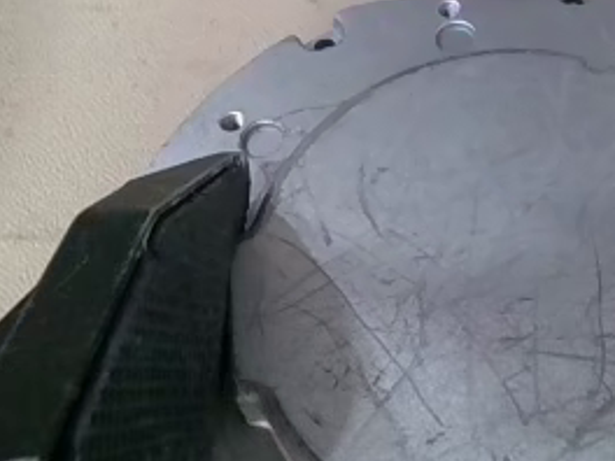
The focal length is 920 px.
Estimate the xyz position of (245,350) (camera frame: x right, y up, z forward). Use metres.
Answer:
(-0.006, -0.012, 0.097)

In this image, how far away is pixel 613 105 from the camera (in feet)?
0.33

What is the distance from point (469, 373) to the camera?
0.296 feet

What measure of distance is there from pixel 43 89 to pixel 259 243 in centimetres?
9.3

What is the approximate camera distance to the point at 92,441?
0.07 metres

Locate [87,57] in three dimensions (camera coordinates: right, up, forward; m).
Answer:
(-0.041, 0.033, 0.181)

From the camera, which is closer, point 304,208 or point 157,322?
point 157,322

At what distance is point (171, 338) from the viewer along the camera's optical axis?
3.24 inches

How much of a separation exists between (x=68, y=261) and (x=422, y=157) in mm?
41

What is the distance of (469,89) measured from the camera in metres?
0.11

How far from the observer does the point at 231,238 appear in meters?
0.10

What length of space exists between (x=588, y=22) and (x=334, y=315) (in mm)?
47

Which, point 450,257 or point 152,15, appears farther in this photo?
point 152,15

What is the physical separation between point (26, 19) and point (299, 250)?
0.368 ft

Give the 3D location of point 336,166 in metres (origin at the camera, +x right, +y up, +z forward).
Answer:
(0.003, 0.007, 0.105)

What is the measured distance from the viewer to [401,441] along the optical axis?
89 millimetres

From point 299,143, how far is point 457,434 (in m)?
0.04

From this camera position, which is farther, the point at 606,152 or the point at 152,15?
the point at 152,15

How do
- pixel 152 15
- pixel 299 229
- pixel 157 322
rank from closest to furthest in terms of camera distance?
1. pixel 157 322
2. pixel 299 229
3. pixel 152 15

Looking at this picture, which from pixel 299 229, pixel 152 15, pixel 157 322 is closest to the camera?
pixel 157 322

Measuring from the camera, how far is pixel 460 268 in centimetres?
9.6

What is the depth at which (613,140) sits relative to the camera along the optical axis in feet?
0.33
